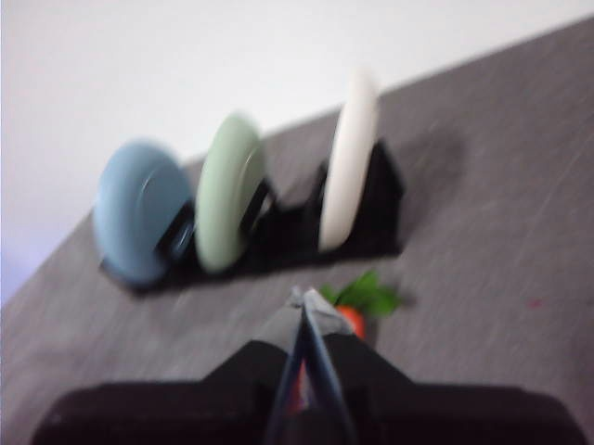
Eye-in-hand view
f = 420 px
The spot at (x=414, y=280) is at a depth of 15.9 inches.
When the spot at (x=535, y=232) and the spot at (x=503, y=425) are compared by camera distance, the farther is the spot at (x=535, y=232).
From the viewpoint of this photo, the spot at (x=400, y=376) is 3.3 inches away.
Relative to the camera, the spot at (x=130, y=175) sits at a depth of 19.1 inches.
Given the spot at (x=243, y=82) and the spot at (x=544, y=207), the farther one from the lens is the spot at (x=243, y=82).
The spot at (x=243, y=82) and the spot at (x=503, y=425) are 33.6 inches apart.
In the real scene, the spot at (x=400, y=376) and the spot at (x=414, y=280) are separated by 13.1 inches, point to point.
